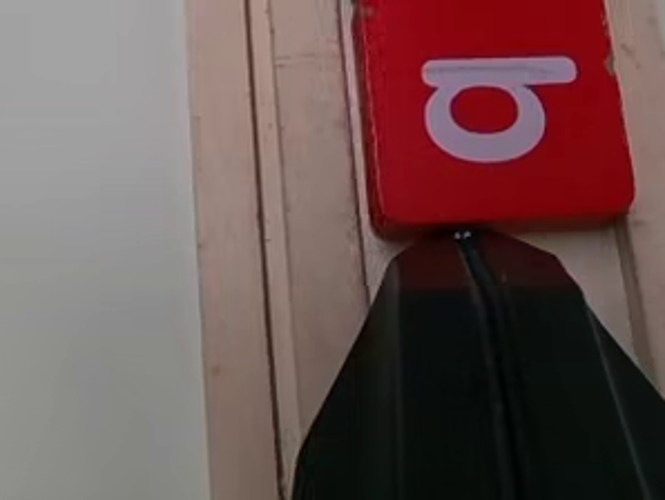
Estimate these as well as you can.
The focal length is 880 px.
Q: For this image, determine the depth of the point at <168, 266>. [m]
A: 0.106 metres.
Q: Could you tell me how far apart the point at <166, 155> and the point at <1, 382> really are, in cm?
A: 3.2 centimetres.
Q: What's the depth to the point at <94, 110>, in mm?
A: 108 millimetres.
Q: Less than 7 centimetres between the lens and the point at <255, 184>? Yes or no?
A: No.
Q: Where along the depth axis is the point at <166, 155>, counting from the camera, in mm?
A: 108 millimetres.
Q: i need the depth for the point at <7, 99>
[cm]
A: 10.7 centimetres.
